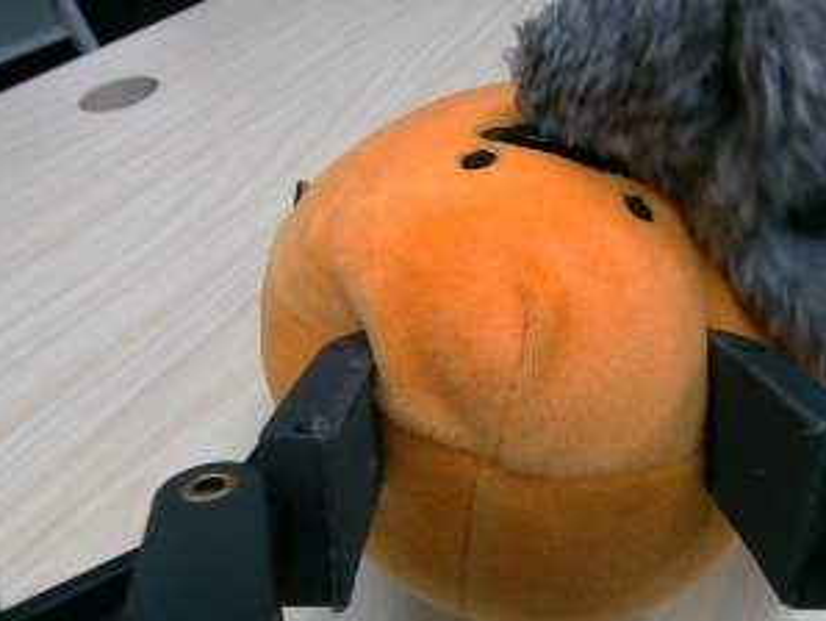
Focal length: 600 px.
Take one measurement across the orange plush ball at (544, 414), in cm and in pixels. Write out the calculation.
True size ≈ 9.0 cm
Opposite edges: (353, 150), (675, 594)
Size in the image = sqrt((675 - 353)^2 + (594 - 150)^2) = 548 px
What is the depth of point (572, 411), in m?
0.079
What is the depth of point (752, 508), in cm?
7.7
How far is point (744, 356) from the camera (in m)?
0.083
